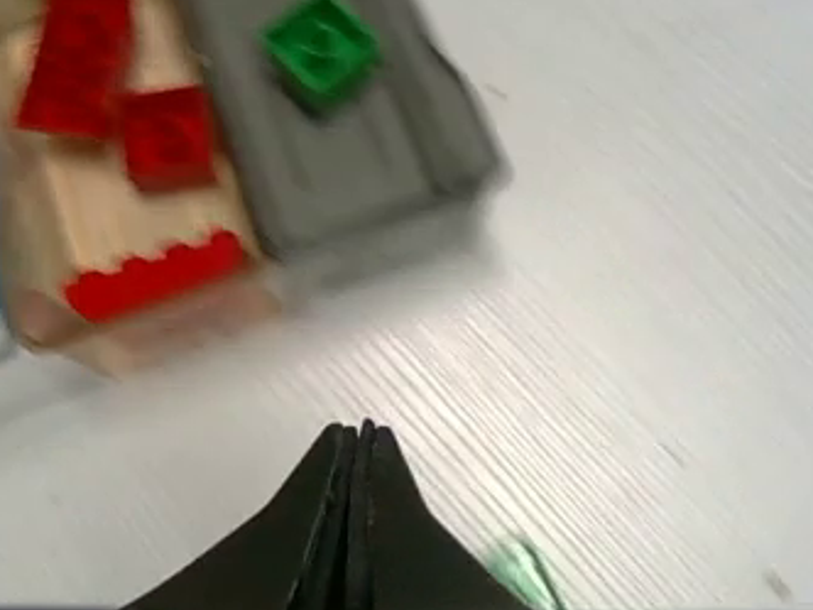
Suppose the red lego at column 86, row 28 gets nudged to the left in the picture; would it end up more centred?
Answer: no
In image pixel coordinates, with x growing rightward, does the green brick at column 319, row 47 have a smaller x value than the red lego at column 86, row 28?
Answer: no
